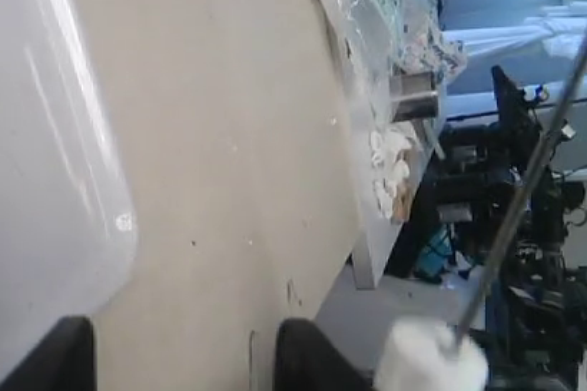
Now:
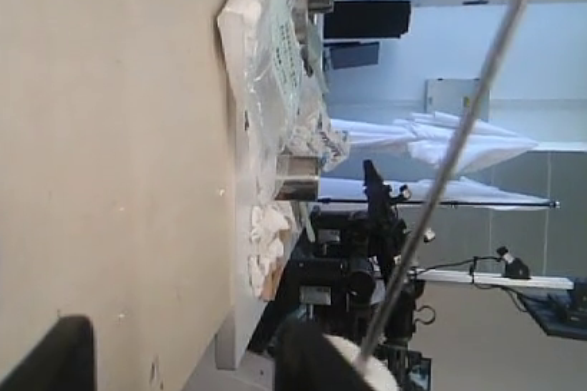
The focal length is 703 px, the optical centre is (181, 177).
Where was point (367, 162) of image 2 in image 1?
[495, 69]
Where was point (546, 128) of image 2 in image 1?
out of view
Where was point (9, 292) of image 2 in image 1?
[148, 226]
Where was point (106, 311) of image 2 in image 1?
[234, 240]
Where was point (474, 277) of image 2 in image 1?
out of view
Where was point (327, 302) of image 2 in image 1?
[467, 218]
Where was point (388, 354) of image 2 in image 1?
[542, 260]
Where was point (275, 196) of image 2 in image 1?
[393, 118]
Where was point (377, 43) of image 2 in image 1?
out of view
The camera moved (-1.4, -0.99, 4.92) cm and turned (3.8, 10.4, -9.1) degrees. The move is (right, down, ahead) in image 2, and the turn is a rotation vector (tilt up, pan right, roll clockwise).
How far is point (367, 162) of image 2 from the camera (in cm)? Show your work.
Match in image 1: (495, 69)
Lens distortion: small
With the camera's turn undone = (495, 69) rotated by (-3.8, -10.4, 9.1) degrees = (360, 159)
Parallax in x = 360 - 367 = -7 px, too small to triangulate
Estimated depth: about 199.2 cm
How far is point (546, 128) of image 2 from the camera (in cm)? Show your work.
Match in image 1: out of view, so can't triangulate
Estimated depth: about 561.1 cm
